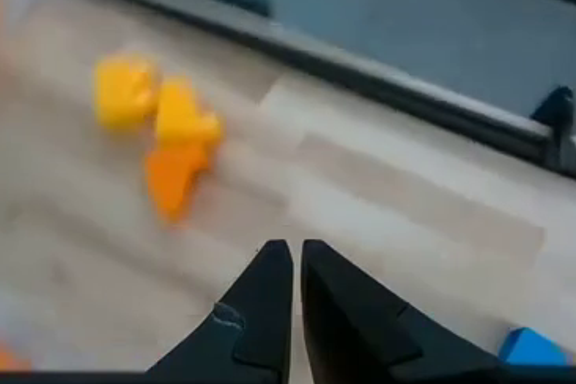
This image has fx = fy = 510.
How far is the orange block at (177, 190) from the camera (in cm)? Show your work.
Actual span ≈ 6.8 cm
Edge pixels: (177, 145), (177, 221)
Span in the image = 221 - 145 = 76 px
Distance from the camera = focal length · actual span / span in the image = 510 · 6.8 / 76 = 45.6 cm
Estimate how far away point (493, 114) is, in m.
0.465
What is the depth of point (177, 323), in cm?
43.0
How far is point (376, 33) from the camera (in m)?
1.551
